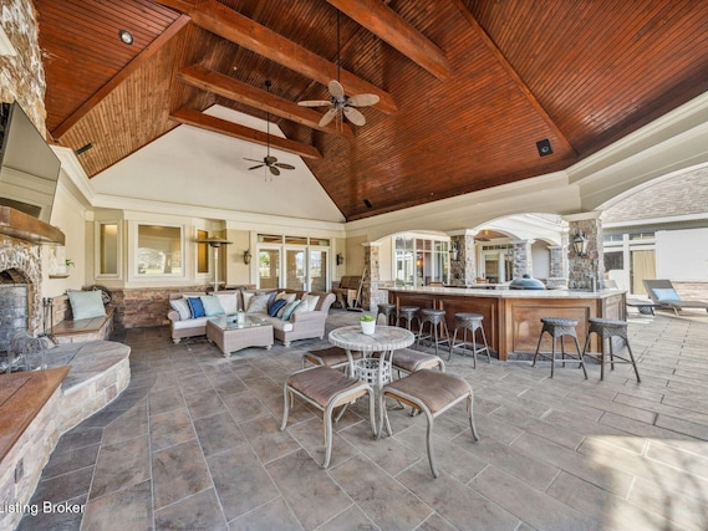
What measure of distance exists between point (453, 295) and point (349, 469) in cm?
378

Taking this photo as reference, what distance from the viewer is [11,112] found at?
238cm

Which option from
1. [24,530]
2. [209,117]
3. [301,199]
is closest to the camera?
[24,530]

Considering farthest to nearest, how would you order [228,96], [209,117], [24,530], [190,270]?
[190,270] → [209,117] → [228,96] → [24,530]

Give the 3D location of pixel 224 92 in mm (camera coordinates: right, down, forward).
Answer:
(-2419, -3216, 5306)

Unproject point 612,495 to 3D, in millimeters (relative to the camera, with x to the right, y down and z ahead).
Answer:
(1620, 1446, 1884)

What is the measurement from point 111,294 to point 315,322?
531 cm

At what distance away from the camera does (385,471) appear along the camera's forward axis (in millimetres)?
2080

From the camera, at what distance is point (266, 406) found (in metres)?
3.06

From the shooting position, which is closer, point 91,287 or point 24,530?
point 24,530

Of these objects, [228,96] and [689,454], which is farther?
[228,96]

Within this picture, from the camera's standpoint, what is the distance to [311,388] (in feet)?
7.85

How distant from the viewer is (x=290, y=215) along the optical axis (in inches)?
384

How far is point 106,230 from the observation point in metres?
7.09

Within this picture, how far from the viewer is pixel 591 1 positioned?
10.8ft

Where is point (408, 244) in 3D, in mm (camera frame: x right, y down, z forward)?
(2164, -859, 11763)

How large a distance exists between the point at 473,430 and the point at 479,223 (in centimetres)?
551

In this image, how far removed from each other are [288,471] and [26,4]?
5.12m

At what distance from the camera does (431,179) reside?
7.42 metres

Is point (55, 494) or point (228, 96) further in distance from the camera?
point (228, 96)

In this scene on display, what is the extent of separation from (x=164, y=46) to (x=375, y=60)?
3.24m

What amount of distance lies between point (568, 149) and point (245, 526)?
22.2 feet

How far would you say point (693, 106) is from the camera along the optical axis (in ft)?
11.1
